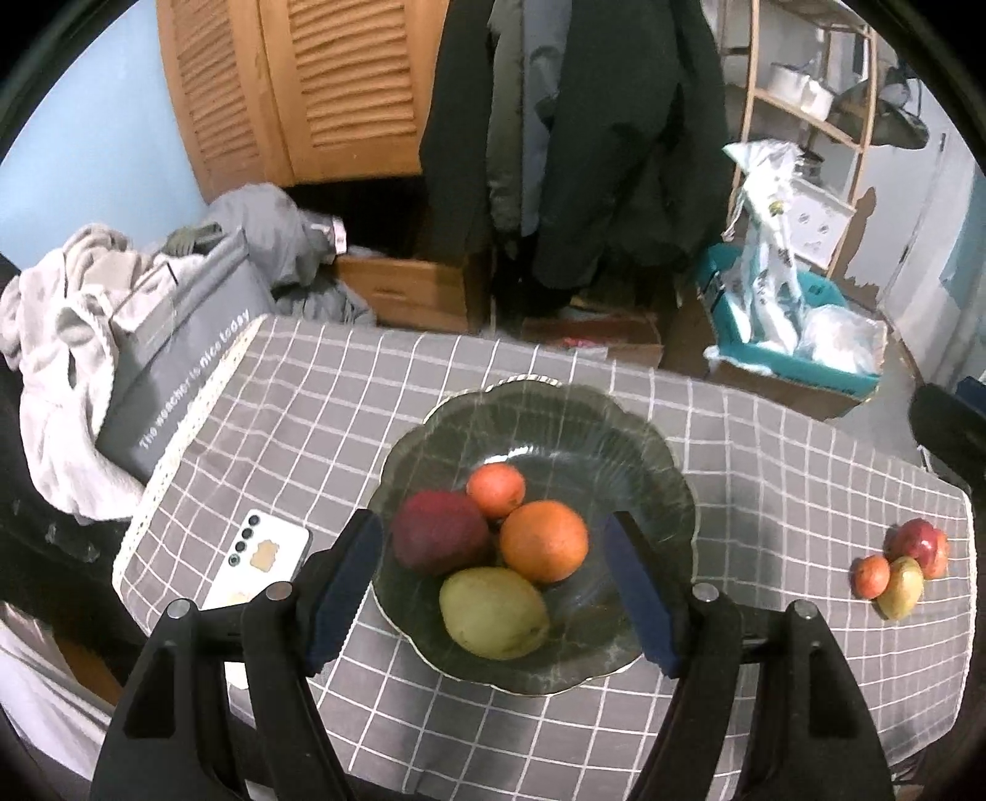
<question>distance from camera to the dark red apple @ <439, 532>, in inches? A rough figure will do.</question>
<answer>9 inches</answer>
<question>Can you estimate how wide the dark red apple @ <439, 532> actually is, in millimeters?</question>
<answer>66 millimeters</answer>
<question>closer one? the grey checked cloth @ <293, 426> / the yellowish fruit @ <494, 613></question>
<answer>the yellowish fruit</answer>
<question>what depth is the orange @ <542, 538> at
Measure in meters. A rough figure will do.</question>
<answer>0.24 meters</answer>
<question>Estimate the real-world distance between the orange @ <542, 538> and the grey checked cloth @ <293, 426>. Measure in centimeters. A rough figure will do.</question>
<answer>28 centimeters</answer>
